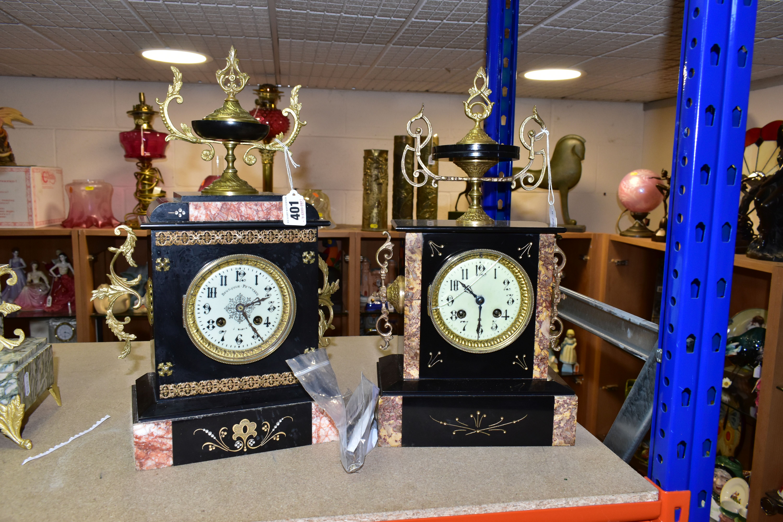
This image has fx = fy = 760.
Question: Can you tell how far the white string tie at pixel 549,174 is from the camera?
(A) 85.0 centimeters (B) 40.6 centimeters
Answer: (A) 85.0 centimeters

Question: Depth to the arabic numeral clock dial at pixel 239,308, please.
(A) 173.0 centimeters (B) 85.0 centimeters
Answer: (B) 85.0 centimeters

Question: which is deeper the spot at pixel 507,26 or the spot at pixel 425,338
(A) the spot at pixel 425,338 (B) the spot at pixel 507,26
Answer: (B) the spot at pixel 507,26

Question: which one closer to camera, the spot at pixel 519,326 or the spot at pixel 710,146?
(A) the spot at pixel 710,146 (B) the spot at pixel 519,326
Answer: (A) the spot at pixel 710,146

Question: I'd like to know the distance between the spot at pixel 710,146 and the white string tie at pixel 549,174.
(A) 37.4 centimeters (B) 17.3 centimeters
Answer: (B) 17.3 centimeters

Question: i need the depth for the clear plastic bag
(A) 83.7 centimeters (B) 135.0 centimeters (C) 32.2 centimeters (D) 51.9 centimeters
Answer: (A) 83.7 centimeters

